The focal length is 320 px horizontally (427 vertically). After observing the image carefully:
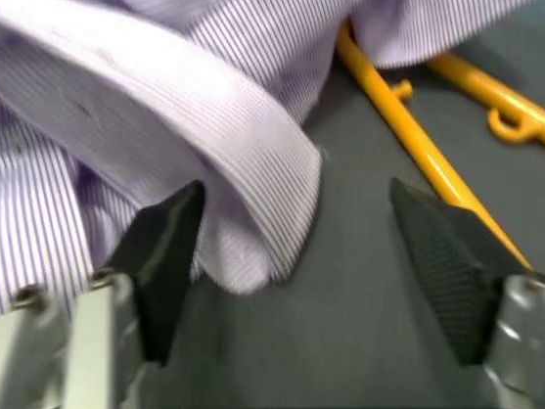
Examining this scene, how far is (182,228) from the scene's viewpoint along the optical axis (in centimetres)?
10.5

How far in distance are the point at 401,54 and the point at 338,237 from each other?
0.097m

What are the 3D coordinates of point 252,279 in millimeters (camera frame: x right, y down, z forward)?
(-9, 25, 143)

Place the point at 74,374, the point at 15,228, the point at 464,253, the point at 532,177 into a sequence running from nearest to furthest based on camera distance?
the point at 74,374 < the point at 464,253 < the point at 15,228 < the point at 532,177

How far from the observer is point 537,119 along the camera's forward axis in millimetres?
167

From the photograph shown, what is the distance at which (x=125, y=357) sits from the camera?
0.075m

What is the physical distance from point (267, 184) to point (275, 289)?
36 millimetres

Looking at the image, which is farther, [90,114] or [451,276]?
[90,114]

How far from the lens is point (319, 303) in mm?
139

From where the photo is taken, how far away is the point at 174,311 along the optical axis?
98 mm

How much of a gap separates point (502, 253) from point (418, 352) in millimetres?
55

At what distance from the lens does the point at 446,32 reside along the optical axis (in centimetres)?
17.7

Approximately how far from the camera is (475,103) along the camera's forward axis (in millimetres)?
190

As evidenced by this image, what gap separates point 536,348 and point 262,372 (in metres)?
0.087

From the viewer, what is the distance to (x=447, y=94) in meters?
0.194

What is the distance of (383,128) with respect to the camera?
0.601 feet

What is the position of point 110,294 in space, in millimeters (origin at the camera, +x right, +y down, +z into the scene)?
(-38, 16, 74)

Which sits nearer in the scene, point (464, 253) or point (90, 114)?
point (464, 253)

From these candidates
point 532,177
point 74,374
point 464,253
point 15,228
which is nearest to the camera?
point 74,374

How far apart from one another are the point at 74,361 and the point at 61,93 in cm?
10.1

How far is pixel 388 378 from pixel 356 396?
0.014m

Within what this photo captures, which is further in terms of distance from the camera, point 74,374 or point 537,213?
point 537,213

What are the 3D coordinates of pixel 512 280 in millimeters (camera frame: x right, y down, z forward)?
(58, 14, 77)
